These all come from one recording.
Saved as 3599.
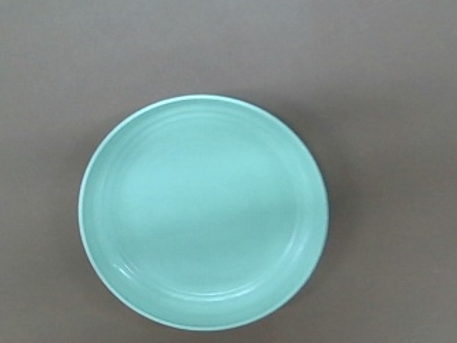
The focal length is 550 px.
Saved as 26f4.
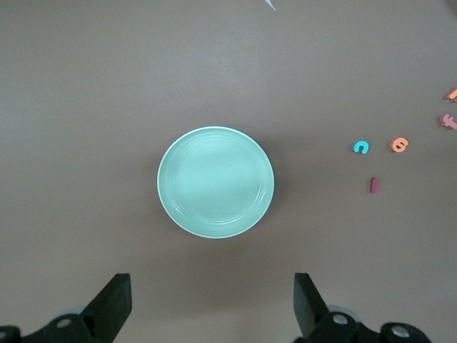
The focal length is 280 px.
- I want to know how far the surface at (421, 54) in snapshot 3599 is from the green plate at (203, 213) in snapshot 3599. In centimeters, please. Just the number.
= 21.5
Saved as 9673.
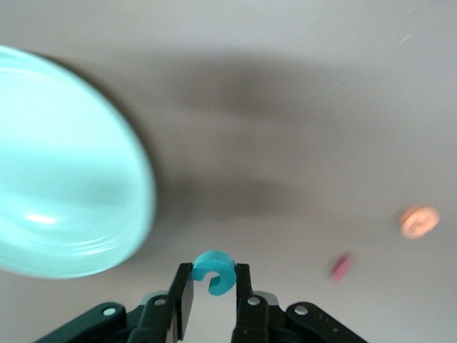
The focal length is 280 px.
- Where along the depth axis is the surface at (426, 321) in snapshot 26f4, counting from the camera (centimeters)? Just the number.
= 57.8
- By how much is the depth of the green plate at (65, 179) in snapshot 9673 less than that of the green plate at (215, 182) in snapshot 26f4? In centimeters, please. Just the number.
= 25.5
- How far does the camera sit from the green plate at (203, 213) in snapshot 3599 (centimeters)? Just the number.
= 45.3
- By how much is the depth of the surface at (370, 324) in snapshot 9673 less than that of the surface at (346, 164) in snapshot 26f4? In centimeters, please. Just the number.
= 17.4
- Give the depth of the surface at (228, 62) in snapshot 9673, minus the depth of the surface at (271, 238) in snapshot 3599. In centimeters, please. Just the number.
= -26.5
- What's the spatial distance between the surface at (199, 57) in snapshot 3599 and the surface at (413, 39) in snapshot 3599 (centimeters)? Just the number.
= 16.7
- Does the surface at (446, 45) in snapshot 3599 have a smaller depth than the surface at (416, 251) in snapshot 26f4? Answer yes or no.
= Yes
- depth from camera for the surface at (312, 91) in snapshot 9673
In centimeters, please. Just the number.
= 19.9
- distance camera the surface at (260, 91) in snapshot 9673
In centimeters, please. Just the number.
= 20.0
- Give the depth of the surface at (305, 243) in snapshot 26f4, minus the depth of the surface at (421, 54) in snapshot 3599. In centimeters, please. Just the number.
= 9.8
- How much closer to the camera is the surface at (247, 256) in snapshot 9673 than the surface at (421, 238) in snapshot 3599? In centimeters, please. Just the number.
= 19.2
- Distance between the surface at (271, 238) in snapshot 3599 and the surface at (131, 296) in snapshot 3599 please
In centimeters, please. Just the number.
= 12.6
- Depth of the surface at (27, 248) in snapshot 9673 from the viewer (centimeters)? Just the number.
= 25.6
